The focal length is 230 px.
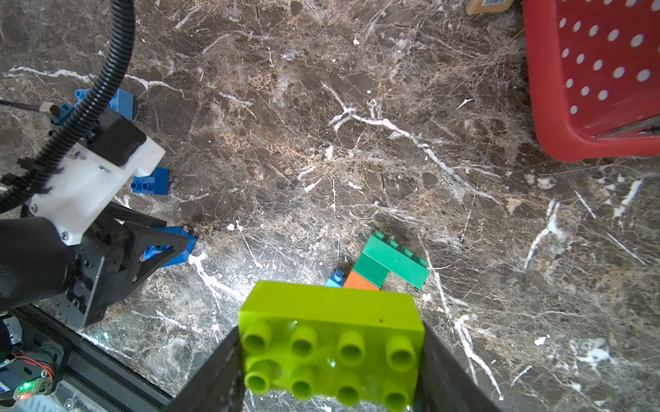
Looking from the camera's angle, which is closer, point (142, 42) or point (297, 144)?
point (297, 144)

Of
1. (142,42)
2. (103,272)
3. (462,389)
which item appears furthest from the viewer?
(142,42)

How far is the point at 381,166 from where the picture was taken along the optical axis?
260mm

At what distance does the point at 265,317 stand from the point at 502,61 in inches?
12.40

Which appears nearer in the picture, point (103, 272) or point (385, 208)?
point (103, 272)

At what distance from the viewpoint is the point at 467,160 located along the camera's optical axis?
246mm

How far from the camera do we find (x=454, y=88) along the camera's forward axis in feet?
0.819

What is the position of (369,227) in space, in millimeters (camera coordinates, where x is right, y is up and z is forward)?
(45, -24, 261)

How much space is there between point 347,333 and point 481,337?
0.790ft

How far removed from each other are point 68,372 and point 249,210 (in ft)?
1.115

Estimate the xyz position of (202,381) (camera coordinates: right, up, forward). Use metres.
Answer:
(-0.036, -0.047, 0.066)

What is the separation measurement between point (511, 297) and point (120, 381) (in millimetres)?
491

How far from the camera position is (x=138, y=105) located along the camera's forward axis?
31.1 centimetres

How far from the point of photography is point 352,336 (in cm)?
7.6

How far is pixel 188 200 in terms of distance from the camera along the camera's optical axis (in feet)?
0.973

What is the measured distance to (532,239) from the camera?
23.5 cm

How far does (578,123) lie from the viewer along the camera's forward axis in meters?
0.190

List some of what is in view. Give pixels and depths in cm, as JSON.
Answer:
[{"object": "lime brick", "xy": [330, 313], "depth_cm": 8.1}]
